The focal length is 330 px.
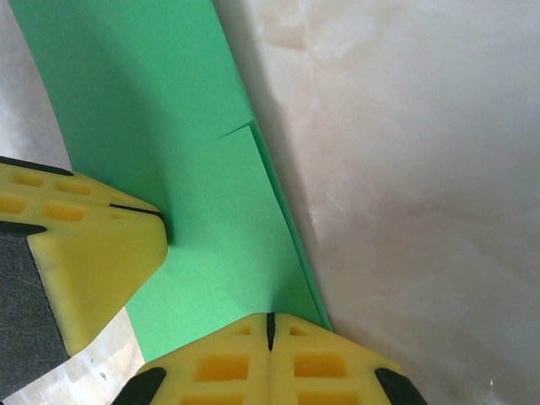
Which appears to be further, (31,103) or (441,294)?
(31,103)

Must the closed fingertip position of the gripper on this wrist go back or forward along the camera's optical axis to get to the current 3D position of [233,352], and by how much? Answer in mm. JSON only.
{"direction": "back", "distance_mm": 23}

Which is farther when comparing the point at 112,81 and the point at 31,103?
the point at 31,103

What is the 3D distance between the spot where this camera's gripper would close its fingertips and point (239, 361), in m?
0.02

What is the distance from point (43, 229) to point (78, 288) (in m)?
0.02

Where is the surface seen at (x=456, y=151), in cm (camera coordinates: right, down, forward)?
(3.5, -1.0, 6.1)

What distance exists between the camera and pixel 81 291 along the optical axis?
0.265ft

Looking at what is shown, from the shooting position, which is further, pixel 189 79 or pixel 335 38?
pixel 189 79

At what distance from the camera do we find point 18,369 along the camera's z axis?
0.08 m

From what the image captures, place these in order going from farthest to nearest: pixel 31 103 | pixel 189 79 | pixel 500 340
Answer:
1. pixel 31 103
2. pixel 189 79
3. pixel 500 340

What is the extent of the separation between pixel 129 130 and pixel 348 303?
0.279 feet

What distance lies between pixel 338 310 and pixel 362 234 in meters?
0.02

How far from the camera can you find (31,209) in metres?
0.08

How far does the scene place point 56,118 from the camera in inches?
5.20

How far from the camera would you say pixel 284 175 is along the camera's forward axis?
82mm

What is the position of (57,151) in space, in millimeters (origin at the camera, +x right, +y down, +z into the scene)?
(-90, -23, 139)

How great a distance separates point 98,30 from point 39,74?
0.154 ft

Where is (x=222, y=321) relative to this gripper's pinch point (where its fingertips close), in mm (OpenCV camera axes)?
(-16, 1, 13)

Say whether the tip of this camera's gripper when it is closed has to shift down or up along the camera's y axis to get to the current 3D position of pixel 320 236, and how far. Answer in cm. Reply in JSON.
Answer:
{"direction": "up", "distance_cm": 2.8}

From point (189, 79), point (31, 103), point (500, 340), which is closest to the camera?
point (500, 340)

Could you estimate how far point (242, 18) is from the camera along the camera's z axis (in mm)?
78

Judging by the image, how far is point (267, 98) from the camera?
7.9 centimetres

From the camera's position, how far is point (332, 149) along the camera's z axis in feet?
0.24

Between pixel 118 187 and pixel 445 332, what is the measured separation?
0.11 meters

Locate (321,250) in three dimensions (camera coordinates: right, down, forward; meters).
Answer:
(0.013, 0.011, 0.081)

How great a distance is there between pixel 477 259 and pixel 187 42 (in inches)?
3.32

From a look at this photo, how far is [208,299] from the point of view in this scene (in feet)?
0.35
